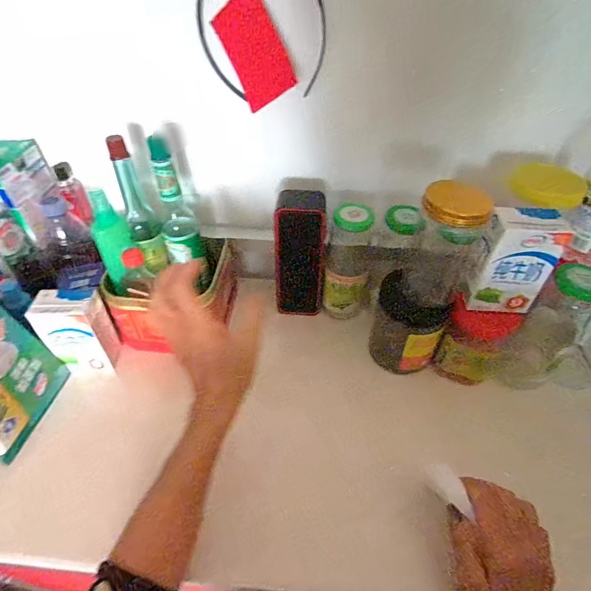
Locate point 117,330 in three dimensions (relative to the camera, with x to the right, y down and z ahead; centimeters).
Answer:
(-23.5, 4.6, 50.5)

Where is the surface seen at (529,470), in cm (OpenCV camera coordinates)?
(29.4, 22.0, 48.6)

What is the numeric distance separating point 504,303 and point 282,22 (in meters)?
0.370

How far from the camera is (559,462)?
462mm

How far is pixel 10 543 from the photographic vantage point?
454 mm

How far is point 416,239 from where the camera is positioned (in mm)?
434

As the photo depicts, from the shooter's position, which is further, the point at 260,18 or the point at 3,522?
the point at 3,522

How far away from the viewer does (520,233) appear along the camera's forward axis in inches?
14.20

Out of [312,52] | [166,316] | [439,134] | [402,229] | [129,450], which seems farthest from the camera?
[129,450]

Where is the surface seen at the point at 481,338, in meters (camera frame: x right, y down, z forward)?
(0.214, 0.049, 0.445)

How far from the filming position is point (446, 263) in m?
0.417

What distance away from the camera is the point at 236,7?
1.199 feet

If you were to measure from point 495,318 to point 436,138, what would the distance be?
24.0cm

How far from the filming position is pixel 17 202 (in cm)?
46.9

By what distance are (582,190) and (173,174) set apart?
17.38 inches

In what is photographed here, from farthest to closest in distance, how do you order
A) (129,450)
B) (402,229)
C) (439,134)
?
(129,450) > (439,134) > (402,229)

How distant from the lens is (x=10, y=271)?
46.7 centimetres

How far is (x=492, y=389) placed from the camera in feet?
1.616

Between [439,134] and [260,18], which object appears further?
[439,134]

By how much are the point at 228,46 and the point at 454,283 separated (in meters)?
0.342

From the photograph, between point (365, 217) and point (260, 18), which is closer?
point (260, 18)

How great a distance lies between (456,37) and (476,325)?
33.0cm

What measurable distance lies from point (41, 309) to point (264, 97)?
333mm
